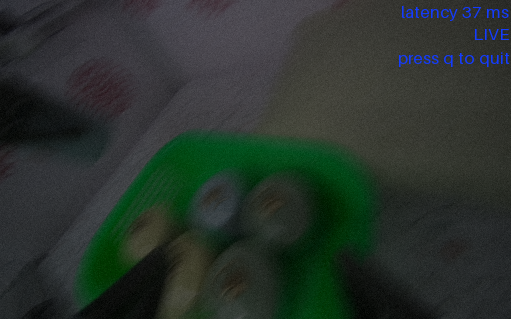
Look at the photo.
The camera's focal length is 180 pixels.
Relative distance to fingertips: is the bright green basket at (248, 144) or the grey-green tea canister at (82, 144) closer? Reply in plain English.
The bright green basket sits closer.
